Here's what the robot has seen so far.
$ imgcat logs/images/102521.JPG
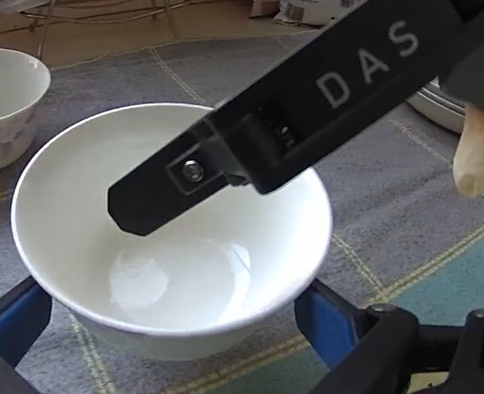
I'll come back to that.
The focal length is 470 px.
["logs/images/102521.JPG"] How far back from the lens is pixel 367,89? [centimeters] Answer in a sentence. By my estimate, pixel 367,89 is 8.0 cm from the camera.
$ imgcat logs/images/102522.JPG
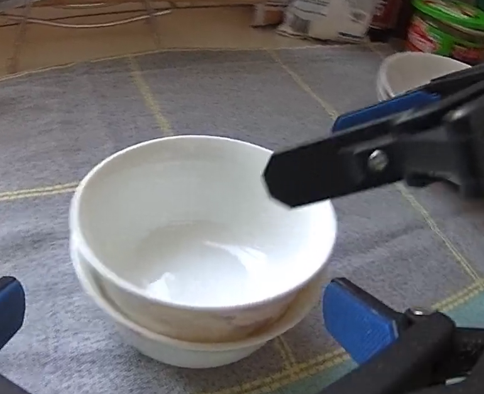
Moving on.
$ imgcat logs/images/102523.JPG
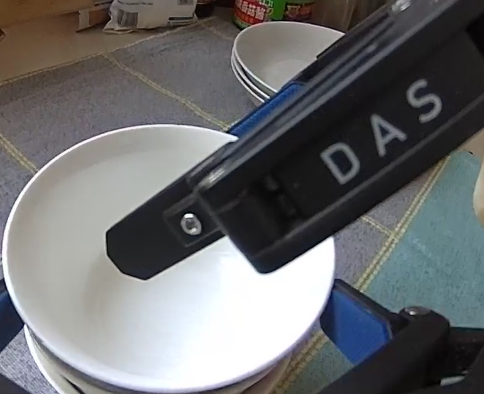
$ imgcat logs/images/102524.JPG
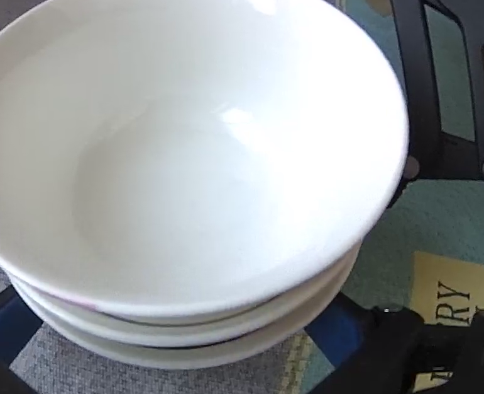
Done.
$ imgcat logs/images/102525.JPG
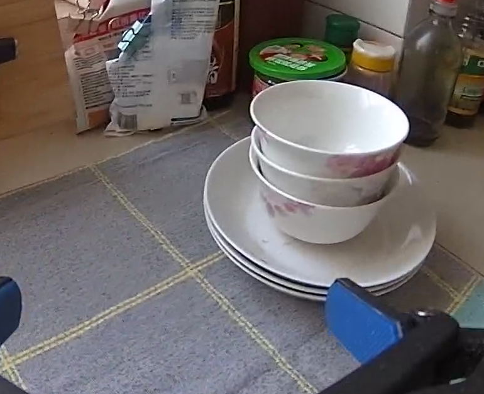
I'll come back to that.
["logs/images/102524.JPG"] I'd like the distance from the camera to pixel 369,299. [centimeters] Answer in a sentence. Pixel 369,299 is at a depth of 17.2 cm.
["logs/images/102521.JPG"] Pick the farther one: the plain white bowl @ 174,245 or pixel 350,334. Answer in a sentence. Between the plain white bowl @ 174,245 and pixel 350,334, the one lying at greater depth is the plain white bowl @ 174,245.
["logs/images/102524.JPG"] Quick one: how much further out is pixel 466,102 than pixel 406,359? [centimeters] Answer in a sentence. Taking pixel 406,359 as the reference, pixel 466,102 is farther away by 16.5 cm.
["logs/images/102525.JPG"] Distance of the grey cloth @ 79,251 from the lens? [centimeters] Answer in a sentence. The z-distance from the camera to the grey cloth @ 79,251 is 34.3 cm.
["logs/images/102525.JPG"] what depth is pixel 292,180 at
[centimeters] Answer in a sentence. The distance from the camera to pixel 292,180 comes out to 29.3 cm.
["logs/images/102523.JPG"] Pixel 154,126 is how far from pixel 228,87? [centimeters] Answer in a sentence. Taking depth into account, pixel 228,87 and pixel 154,126 are 25.3 cm apart.
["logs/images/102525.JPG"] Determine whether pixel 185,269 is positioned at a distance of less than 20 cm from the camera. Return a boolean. False
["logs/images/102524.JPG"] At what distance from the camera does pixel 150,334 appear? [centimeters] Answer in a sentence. Relative to the camera, pixel 150,334 sits at a depth of 7.9 cm.
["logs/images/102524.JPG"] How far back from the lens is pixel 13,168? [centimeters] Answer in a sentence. The distance between the lens and pixel 13,168 is 10.7 cm.
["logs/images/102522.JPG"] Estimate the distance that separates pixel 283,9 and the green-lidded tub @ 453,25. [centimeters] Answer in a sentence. The estimated distance from the green-lidded tub @ 453,25 to pixel 283,9 is 19.8 cm.
